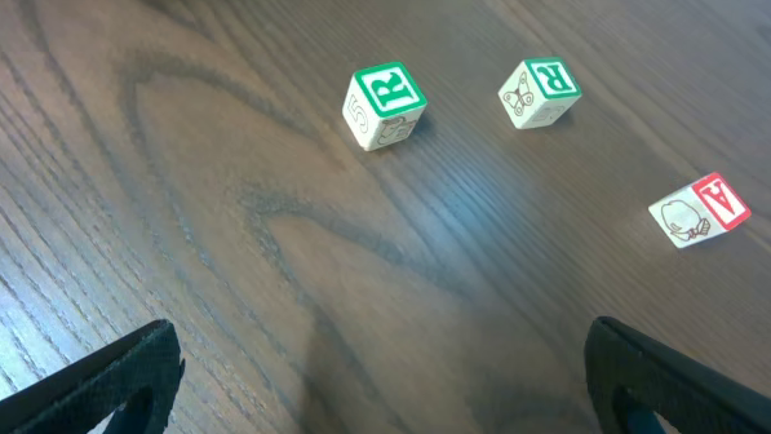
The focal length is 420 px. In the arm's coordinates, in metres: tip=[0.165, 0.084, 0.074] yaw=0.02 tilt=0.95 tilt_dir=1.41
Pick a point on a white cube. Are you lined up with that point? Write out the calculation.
White cube: pixel (699, 213)
Going straight down, the gripper lands at: (322, 384)
Error right in the image ~ 0.201 m
Error up in the image ~ 0.092 m
Image right, in the arm's axes = (cos(yaw), sin(yaw)) = (cos(0.02), sin(0.02)) = (1.000, 0.020)
Image up, in the arm's axes = (-sin(yaw), cos(yaw)) = (-0.020, 1.000)
Move = error right * image right + error up * image up = 0.201 * (1.000, 0.020) + 0.092 * (-0.020, 1.000) = (0.199, 0.096) m
Goal = tip + move = (0.165, 0.084) + (0.199, 0.096) = (0.364, 0.180) m
Length of the move = sqrt(0.199**2 + 0.096**2) = 0.221 m
Lined up (within 0.02 m)? 0.221 >= 0.02, so no
